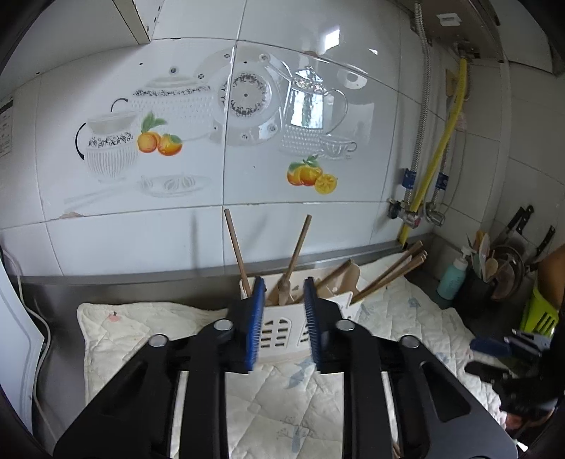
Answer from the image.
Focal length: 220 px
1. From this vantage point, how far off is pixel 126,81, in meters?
0.178 m, roughly.
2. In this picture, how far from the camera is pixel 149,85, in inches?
That's 7.8 in.
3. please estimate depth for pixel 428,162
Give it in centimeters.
Somewhere near 46.4 cm.
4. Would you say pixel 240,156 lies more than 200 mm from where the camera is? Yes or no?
Yes
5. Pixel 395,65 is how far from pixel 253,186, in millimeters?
Somewhere around 390 mm.
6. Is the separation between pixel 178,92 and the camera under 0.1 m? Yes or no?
No
